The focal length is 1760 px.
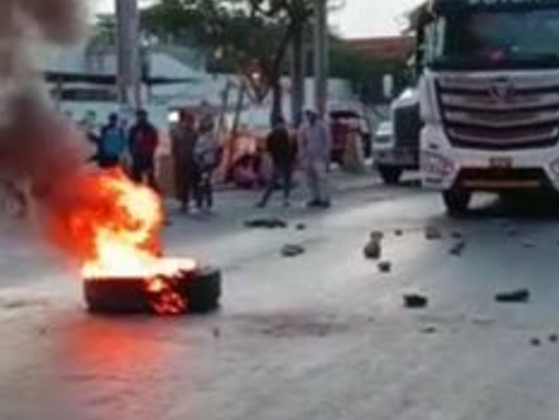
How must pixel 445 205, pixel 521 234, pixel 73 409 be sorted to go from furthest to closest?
pixel 445 205 → pixel 521 234 → pixel 73 409

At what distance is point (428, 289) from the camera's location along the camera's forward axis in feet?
49.1

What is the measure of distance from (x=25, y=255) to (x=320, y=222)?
704cm

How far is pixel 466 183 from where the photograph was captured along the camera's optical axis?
2501 centimetres

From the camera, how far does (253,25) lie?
51.2m

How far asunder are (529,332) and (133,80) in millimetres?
16222

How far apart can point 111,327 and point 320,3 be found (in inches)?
1193

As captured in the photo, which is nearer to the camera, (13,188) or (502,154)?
(13,188)

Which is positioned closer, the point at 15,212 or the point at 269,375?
the point at 269,375

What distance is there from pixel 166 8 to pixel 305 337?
4126cm

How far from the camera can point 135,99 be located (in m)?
27.9

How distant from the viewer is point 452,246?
19747mm

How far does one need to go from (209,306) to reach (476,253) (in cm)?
599

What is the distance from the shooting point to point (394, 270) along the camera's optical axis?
55.3 ft

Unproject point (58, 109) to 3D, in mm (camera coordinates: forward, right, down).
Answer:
(13969, -1756, -803)

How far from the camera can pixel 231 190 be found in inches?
1424

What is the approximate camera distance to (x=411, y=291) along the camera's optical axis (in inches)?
582

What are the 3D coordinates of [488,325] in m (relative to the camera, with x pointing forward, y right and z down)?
(12.45, 1.45, 0.80)

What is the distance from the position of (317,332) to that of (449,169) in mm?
13025

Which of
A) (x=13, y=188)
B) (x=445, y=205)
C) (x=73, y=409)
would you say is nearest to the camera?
(x=73, y=409)

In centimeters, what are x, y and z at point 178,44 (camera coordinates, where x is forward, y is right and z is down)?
(5791, -331, -544)

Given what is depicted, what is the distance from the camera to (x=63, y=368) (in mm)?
10314

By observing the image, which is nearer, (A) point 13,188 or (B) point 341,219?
(A) point 13,188
